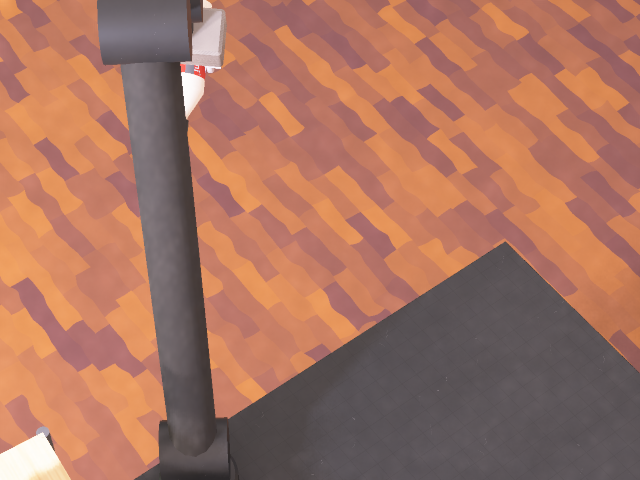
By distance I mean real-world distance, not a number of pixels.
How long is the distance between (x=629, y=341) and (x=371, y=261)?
0.531 m

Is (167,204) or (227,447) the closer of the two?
(167,204)

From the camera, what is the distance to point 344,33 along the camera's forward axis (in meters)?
3.690

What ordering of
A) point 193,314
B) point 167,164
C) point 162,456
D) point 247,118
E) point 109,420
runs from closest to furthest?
1. point 167,164
2. point 193,314
3. point 162,456
4. point 109,420
5. point 247,118

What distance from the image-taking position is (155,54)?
4.886 feet

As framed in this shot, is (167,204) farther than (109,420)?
No

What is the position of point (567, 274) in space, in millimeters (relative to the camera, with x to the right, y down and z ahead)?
(492, 69, 3294)

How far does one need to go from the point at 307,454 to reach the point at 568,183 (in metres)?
1.520

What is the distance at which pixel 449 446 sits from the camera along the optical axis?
6.768 ft

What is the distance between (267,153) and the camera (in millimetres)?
3487

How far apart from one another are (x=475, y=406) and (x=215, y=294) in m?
1.249

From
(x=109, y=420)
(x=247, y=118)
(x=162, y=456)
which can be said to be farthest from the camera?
(x=247, y=118)

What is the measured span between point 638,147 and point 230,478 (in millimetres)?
1745

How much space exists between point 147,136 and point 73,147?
196.8 cm

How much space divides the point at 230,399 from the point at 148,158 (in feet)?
5.209

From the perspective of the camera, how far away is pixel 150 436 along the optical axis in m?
3.085

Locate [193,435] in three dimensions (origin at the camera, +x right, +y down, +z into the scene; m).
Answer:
(-0.144, 0.223, 1.890)

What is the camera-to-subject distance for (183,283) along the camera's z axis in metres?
1.715

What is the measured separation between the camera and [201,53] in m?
1.881

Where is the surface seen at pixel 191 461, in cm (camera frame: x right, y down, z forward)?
(-14.9, 25.6, 191.9)

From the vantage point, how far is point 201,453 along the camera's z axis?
1917 mm

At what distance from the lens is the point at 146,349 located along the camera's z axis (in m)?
3.199

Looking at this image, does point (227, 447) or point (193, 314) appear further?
point (227, 447)
